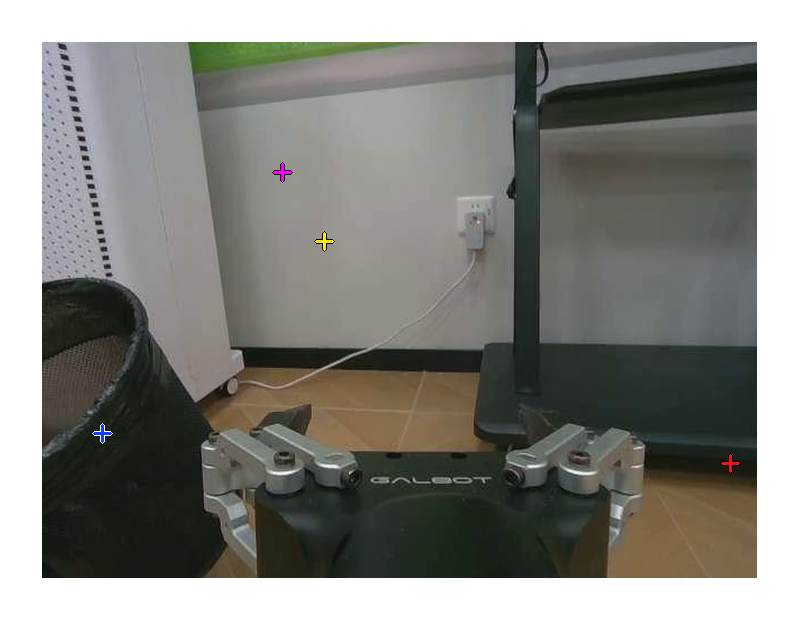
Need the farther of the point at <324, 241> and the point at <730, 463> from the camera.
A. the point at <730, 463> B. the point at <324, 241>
B. the point at <324, 241>

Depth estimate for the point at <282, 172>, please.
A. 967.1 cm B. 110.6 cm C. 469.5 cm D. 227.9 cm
B. 110.6 cm

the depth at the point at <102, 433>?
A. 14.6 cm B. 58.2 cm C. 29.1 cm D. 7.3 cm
C. 29.1 cm

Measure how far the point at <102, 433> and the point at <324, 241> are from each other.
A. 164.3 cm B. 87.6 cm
B. 87.6 cm

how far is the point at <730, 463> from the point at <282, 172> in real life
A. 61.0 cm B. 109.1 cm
B. 109.1 cm

